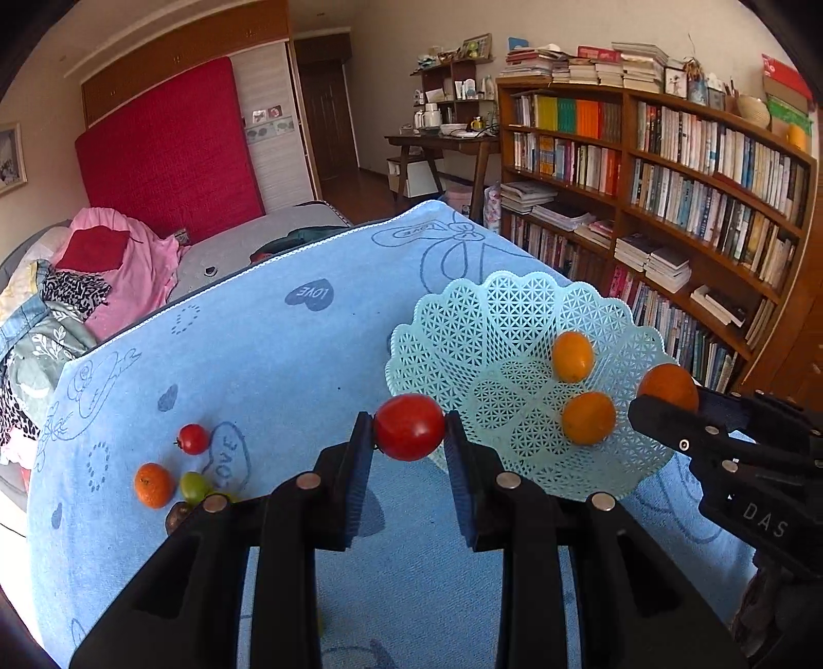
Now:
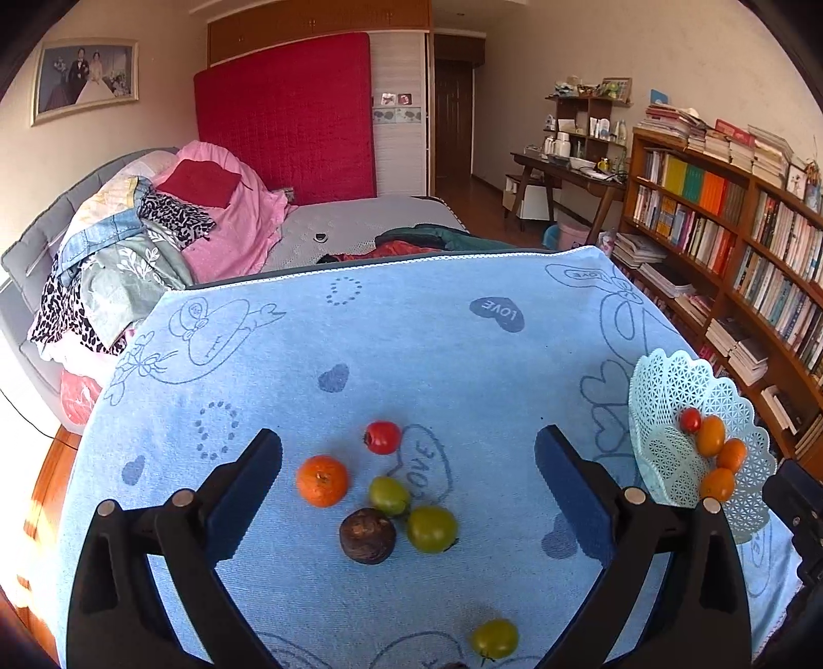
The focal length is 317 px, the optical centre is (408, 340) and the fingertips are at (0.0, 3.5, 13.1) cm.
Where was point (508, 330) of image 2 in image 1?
[316, 310]
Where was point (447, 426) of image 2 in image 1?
[251, 417]
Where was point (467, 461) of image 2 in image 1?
[265, 446]
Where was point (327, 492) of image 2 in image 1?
[151, 492]
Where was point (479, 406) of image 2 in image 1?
[280, 390]
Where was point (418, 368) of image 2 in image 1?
[230, 370]
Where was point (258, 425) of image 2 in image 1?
[121, 453]
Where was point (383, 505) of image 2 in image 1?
[190, 497]
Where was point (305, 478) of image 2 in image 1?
[137, 484]
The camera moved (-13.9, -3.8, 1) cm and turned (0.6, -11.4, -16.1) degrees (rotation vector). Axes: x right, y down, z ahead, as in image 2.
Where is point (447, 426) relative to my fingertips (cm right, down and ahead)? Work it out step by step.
In image 1: (251, 417)
Lens distortion: too large to triangulate
Estimated depth ~ 26.8 cm
Right of the camera ~ 3.4 cm
Down from the camera ~ 7.6 cm
From the fingertips = (right, down, depth) - fingertips = (3.4, 7.6, 26.8) - (0.0, 3.5, 13.1) = (3.4, 4.1, 13.7) cm
Would the fingertips close on that exact spot? no
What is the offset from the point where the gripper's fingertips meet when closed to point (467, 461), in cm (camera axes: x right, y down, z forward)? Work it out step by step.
In image 1: (265, 446)
Lens distortion: too large to triangulate
Estimated depth ~ 24.2 cm
Right of the camera ~ 4.8 cm
Down from the camera ~ 9.9 cm
From the fingertips = (right, down, depth) - fingertips = (4.8, 9.9, 24.2) - (0.0, 3.5, 13.1) = (4.8, 6.4, 11.1) cm
Would the fingertips close on that exact spot? no
